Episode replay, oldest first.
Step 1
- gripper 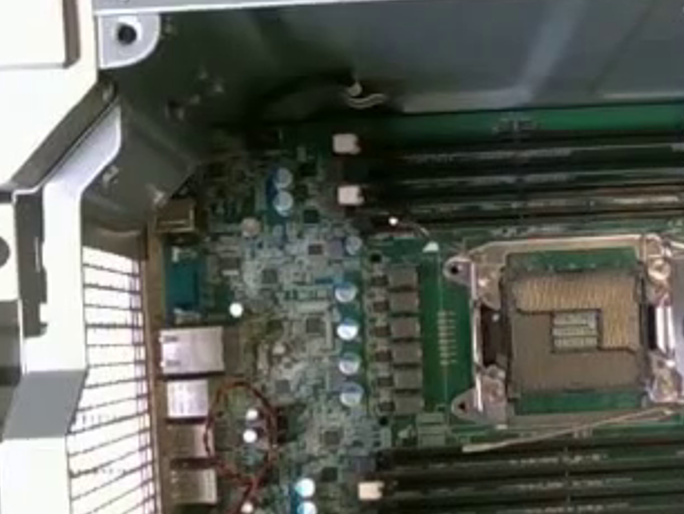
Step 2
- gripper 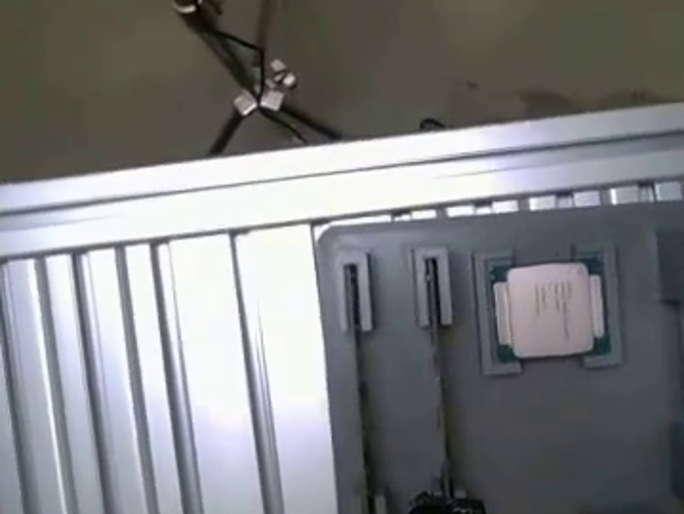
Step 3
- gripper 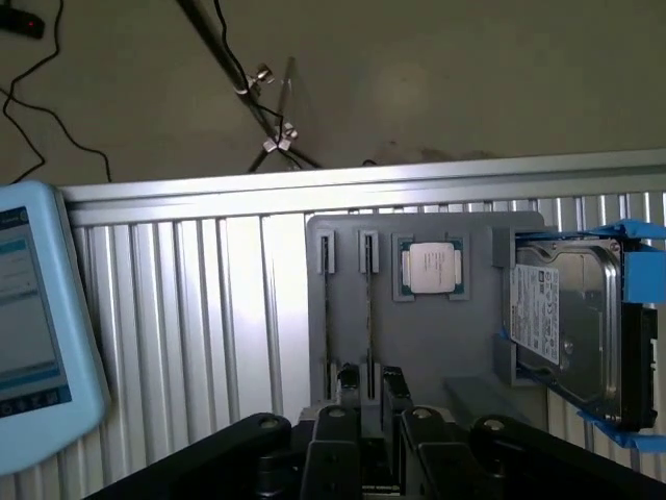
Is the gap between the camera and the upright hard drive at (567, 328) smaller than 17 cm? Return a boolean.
False
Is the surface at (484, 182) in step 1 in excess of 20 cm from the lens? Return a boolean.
True
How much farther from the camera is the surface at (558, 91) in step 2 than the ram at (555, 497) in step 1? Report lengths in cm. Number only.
85.7
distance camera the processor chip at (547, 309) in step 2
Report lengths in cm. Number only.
33.6
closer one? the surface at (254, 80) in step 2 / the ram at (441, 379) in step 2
ram at (441, 379) in step 2
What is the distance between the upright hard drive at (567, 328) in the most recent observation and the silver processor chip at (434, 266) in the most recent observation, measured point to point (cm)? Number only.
11.5
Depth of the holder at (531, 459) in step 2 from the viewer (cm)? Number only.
34.7
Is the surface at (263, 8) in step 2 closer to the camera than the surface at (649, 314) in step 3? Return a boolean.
False
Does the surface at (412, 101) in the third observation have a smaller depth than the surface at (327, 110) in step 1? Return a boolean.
False
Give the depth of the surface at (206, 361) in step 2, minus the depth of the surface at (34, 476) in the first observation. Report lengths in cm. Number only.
15.2
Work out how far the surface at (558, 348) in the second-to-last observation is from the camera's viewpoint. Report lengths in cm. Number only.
33.6
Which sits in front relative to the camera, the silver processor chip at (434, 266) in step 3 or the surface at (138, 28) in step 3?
silver processor chip at (434, 266) in step 3
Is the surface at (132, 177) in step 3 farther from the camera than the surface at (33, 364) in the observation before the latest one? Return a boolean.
True
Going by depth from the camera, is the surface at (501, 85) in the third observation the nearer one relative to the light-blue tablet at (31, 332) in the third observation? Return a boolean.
False
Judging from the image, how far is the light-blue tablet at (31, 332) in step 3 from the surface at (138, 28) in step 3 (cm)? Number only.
119.3
